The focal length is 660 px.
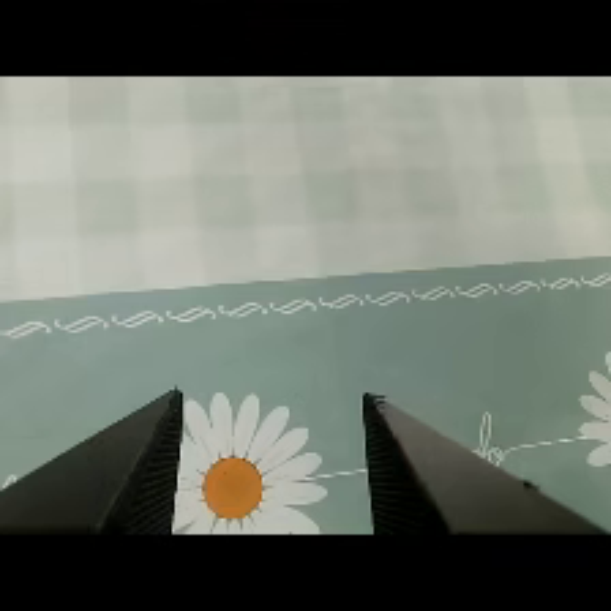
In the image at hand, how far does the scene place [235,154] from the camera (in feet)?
1.51

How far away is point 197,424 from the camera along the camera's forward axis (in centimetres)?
41.6

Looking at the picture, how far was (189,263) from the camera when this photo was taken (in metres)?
0.44

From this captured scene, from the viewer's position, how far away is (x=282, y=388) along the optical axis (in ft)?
1.42

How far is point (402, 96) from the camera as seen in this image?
0.50m

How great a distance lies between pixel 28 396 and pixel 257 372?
0.468 feet

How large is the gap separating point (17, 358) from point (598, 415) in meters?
0.40

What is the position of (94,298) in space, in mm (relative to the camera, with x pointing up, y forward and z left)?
(11, 420, 122)

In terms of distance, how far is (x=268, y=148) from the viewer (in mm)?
467

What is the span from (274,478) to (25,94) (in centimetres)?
30.3

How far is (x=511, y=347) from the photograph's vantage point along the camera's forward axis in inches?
18.67

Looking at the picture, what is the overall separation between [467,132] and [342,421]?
9.64 inches

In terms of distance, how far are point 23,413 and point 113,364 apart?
6.0 centimetres

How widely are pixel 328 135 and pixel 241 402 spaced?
0.20m

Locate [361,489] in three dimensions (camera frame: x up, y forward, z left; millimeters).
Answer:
(-113, 428, -50)

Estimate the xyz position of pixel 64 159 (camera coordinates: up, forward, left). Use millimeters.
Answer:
(104, 435, 146)

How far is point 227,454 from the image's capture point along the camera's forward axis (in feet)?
1.36

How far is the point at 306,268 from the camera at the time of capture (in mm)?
454
